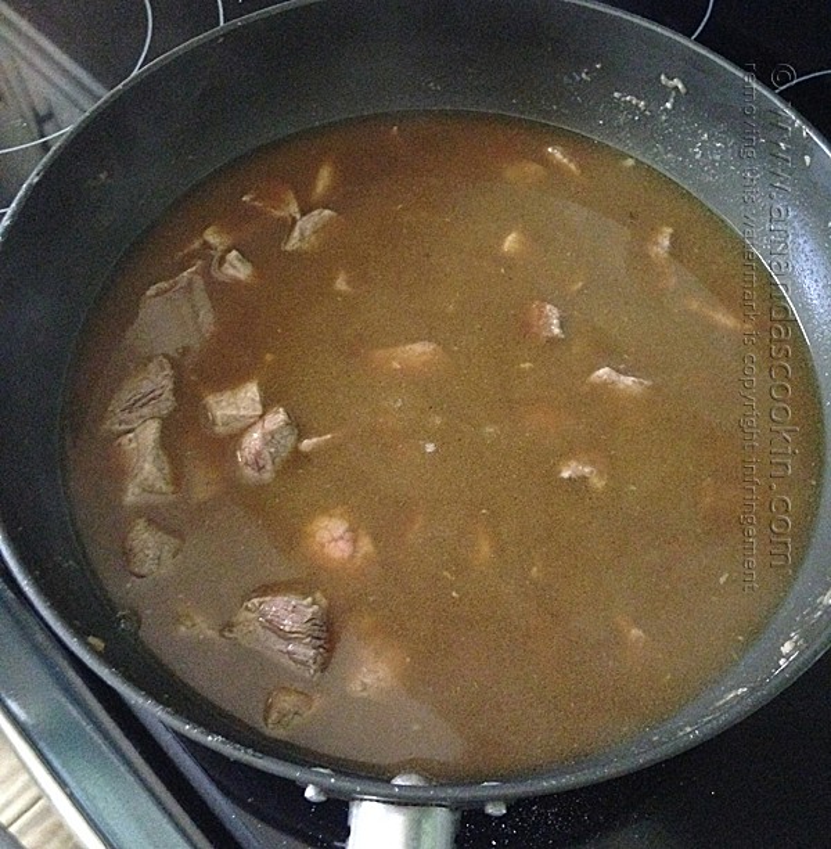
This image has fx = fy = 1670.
How far should the jaws open to grab the beef chunk at (284,626)? Report lengths in centimeters.
Answer:
Roughly 2.4 cm.
Give me the range from the camera to the pan handle at (400,824). Report lengths in centimeters.
Answer:
I'd say 51.6 cm.
